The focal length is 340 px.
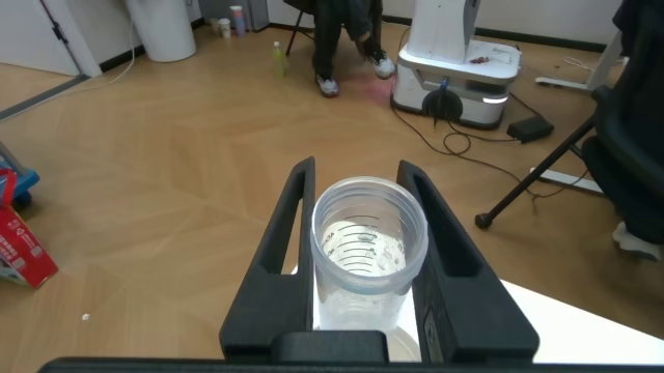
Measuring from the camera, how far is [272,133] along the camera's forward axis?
5.560 feet

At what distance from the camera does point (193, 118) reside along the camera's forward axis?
1.809 meters

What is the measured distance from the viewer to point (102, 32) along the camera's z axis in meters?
2.128

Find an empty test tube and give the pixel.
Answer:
(369, 244)

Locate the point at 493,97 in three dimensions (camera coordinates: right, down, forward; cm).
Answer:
(79.8, -41.8, 159.2)

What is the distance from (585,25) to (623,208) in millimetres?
2329

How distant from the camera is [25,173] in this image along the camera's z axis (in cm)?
123.3

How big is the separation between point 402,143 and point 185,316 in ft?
3.840

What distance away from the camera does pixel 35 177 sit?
1.247m

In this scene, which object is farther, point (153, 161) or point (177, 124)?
point (177, 124)

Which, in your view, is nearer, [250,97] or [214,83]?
[250,97]

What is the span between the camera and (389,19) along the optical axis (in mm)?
2873

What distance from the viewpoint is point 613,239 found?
1.201m

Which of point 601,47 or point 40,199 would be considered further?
point 601,47

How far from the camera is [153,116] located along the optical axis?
1.820 meters

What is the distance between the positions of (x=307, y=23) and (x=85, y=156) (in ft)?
6.196

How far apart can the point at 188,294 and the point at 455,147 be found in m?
1.301

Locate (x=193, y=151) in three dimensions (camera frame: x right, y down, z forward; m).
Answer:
(-0.635, -0.160, 1.598)
